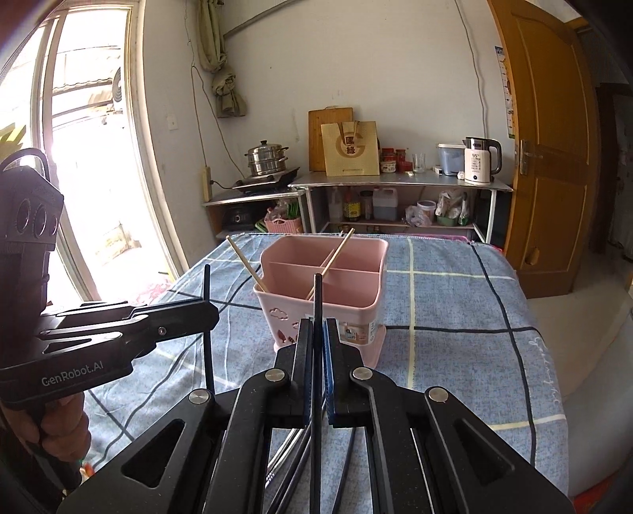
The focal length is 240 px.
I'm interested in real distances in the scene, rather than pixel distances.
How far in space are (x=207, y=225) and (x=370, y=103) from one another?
1352 millimetres

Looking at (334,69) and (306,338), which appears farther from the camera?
(334,69)

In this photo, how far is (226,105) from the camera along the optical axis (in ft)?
4.664

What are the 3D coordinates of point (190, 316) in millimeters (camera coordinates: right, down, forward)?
(-70, 29, 123)

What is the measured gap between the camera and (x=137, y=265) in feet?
8.023

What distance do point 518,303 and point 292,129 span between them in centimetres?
166.9

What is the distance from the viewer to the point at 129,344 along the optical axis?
80 millimetres

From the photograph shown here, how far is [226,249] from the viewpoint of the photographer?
671 millimetres

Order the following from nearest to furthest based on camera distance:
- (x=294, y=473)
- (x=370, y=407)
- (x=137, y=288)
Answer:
(x=370, y=407)
(x=294, y=473)
(x=137, y=288)

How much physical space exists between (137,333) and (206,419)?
6.4 centimetres

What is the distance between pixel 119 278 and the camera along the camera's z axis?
2.244 meters

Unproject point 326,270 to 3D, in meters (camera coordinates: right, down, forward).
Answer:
(0.014, 0.005, 0.274)

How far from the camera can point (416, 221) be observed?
4.591ft

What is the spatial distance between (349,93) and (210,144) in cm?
99.6

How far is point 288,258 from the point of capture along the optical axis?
33.3cm

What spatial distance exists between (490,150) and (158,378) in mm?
1445

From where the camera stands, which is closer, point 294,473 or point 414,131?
point 294,473

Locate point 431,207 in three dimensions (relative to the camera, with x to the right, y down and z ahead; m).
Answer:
(0.719, -0.361, 1.358)

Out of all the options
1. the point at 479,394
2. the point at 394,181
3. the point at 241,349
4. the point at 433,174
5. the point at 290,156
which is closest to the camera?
the point at 479,394

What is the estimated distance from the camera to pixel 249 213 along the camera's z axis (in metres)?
1.560

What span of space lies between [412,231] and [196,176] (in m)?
1.434

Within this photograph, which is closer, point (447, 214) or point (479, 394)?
point (479, 394)

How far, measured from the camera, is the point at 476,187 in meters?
0.925
